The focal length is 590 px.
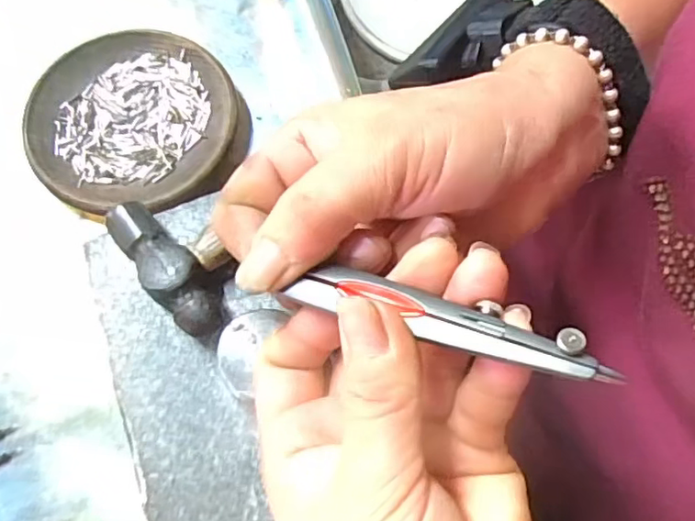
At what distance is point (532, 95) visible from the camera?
18.9 cm

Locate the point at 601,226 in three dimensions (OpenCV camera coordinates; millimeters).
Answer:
(110, -15, 255)

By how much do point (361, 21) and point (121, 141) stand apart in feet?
2.451

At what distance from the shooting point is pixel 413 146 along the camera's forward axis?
0.168 m

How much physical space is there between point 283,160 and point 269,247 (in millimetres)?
39

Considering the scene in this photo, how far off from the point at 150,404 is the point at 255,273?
9.9 centimetres

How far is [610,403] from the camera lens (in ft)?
0.914

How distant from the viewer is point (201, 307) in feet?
0.748

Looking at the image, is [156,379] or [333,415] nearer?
[333,415]

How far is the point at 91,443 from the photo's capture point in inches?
11.42

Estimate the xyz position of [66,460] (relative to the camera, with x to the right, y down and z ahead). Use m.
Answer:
(-0.136, 0.097, 0.286)

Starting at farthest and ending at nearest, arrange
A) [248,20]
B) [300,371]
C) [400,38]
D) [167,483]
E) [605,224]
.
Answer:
[400,38] > [248,20] > [605,224] > [167,483] > [300,371]

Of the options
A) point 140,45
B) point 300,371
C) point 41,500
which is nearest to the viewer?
point 300,371

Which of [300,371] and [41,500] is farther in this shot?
[41,500]

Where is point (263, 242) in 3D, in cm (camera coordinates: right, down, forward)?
(-2.4, -0.5, 17.1)

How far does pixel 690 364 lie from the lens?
218mm

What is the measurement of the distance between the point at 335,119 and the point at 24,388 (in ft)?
0.719

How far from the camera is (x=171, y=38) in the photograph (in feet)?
1.123

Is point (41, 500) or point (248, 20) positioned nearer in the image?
point (41, 500)

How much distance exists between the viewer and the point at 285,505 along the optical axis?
0.560 feet

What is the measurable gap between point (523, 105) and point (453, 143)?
3.1cm

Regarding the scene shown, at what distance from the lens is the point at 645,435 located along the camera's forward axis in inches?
10.29

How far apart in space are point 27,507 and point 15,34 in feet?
0.985
